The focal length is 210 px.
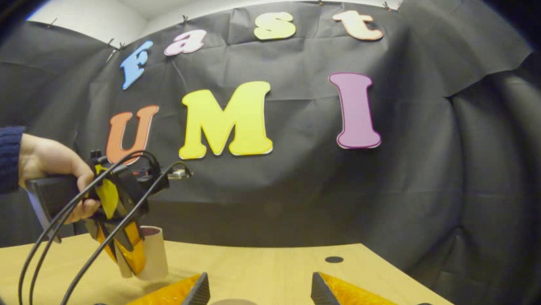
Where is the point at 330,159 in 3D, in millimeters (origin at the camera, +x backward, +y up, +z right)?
(-643, -22, 189)

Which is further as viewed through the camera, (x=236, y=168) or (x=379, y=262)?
(x=236, y=168)

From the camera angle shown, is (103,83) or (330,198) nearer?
(330,198)

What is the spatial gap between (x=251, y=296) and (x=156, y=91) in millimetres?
997

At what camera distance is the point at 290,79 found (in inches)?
29.25

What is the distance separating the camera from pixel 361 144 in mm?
610

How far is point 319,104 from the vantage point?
0.674 m

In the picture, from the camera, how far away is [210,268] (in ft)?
1.501

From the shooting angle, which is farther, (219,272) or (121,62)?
(121,62)

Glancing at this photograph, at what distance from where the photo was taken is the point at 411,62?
2.060 ft

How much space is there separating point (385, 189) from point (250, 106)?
0.564m

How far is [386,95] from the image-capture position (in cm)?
63.0

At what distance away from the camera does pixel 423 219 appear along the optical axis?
531mm

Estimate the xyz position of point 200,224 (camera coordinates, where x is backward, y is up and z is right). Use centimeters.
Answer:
(-68.2, -28.8, -25.5)

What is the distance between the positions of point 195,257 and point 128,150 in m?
0.637

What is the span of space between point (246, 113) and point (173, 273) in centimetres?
62.4

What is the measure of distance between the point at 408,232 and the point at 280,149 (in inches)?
21.70

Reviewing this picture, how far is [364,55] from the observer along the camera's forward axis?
690 millimetres

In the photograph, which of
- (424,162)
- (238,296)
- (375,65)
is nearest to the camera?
(238,296)

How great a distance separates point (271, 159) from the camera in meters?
0.688

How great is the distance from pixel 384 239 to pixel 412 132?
42.5 cm

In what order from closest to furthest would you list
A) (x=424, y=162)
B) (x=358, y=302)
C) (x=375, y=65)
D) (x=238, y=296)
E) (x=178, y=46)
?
(x=358, y=302) → (x=238, y=296) → (x=424, y=162) → (x=375, y=65) → (x=178, y=46)

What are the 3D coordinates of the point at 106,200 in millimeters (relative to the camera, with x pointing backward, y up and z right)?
(-216, -64, -228)
